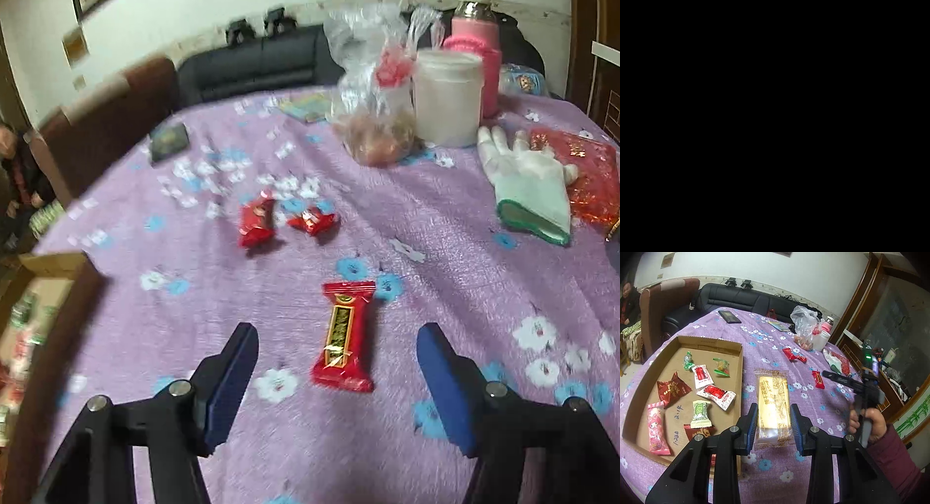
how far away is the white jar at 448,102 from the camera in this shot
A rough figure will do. 27 cm
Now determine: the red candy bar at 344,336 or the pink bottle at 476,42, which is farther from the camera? The pink bottle
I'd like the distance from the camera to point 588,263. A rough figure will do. 16 cm
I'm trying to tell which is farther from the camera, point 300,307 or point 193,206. Point 193,206
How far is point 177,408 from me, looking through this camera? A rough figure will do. 7 cm
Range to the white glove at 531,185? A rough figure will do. 21 cm
